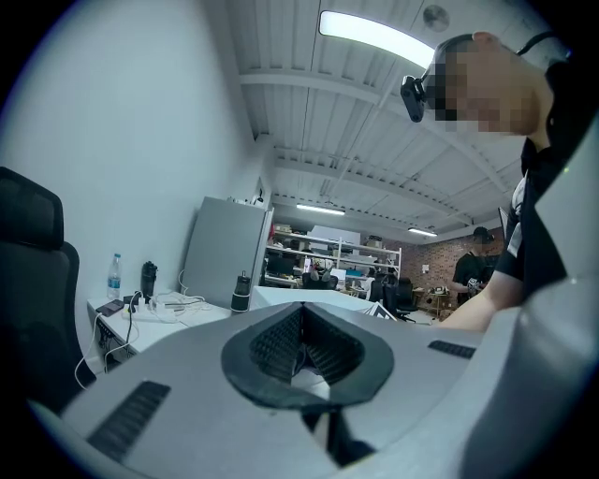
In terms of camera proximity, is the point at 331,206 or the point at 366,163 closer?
the point at 366,163

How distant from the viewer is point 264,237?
1001 mm

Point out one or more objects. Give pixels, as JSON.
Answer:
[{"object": "ceiling tube", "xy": [374, 36]}]

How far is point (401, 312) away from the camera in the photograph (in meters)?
2.72

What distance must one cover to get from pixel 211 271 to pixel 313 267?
4.308 feet

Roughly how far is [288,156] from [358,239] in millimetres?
3129

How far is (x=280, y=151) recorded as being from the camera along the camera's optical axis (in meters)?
2.23

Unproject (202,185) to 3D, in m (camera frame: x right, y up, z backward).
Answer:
(-0.814, 0.397, -1.014)

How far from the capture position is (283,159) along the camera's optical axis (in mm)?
2396

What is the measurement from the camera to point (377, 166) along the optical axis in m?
2.12

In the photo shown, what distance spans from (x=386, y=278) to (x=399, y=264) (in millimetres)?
2663

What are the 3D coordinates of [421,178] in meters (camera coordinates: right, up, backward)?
(2.194, 0.993, -1.992)

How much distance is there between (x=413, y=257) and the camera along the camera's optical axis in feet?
14.36

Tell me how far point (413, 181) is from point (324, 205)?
2.28 meters

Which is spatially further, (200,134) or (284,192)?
(284,192)

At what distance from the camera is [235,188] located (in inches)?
63.21

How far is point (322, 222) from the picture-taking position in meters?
4.14

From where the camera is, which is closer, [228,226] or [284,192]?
[228,226]
